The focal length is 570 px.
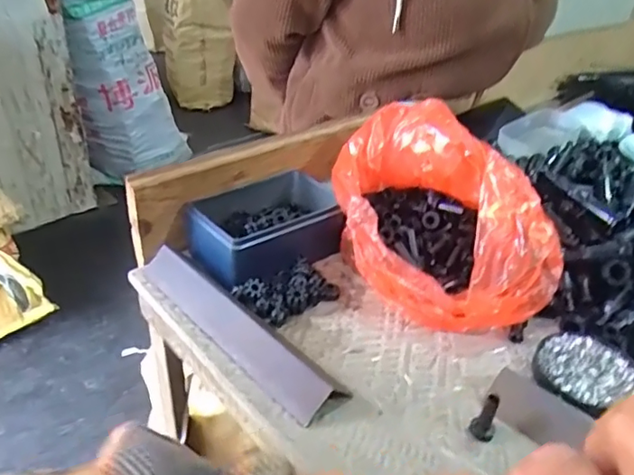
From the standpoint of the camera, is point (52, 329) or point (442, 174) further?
point (52, 329)

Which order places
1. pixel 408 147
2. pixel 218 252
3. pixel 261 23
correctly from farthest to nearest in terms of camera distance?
1. pixel 261 23
2. pixel 408 147
3. pixel 218 252

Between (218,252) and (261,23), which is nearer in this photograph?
(218,252)

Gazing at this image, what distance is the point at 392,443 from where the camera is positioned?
42.1 centimetres

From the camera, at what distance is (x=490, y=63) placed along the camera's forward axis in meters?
0.765

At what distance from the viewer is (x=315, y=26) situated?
31.45 inches

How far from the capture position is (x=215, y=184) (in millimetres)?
590

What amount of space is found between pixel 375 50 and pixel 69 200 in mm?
1994

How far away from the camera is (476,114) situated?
2.891 ft

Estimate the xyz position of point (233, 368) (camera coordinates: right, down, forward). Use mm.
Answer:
(-69, 108, 469)

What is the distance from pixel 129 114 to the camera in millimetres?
2526

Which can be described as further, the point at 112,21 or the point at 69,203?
the point at 69,203

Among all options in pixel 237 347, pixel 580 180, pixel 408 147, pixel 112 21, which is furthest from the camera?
pixel 112 21

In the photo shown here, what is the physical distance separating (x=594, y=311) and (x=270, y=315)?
11.96 inches

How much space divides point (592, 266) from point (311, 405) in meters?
0.313

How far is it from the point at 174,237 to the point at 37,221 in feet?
6.701

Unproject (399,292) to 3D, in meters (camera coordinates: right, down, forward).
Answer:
(0.079, 0.052, 0.543)

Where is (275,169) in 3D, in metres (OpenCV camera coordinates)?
(-0.046, -0.075, 0.632)

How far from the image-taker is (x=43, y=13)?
1.925 m

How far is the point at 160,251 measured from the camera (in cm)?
57.5

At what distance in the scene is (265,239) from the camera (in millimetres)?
550

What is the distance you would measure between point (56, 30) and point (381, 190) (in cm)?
180.7

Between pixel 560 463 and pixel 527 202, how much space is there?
1.501ft
